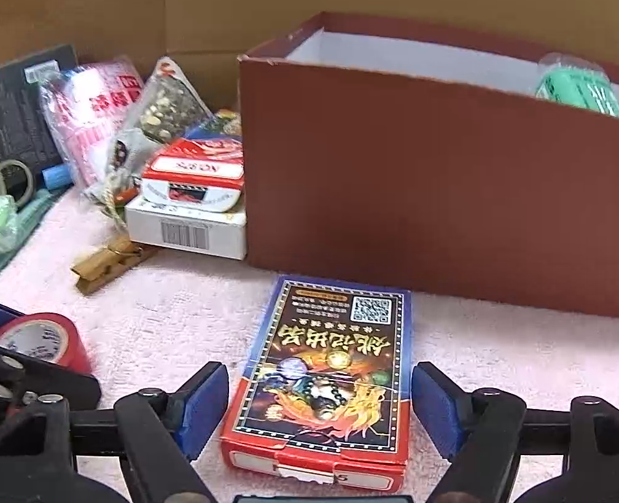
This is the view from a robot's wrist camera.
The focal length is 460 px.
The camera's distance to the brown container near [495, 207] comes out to seventeen centimetres.
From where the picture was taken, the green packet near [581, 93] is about twenty-four centimetres away.
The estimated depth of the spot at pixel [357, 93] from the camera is sixteen centimetres.
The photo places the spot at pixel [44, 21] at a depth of thirty-three centimetres.
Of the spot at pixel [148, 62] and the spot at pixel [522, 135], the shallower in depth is the spot at pixel [522, 135].
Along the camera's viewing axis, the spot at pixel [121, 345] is twenty centimetres out.
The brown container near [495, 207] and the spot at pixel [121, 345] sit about eighteen centimetres from each other.
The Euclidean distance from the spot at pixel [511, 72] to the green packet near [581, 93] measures eight centimetres.
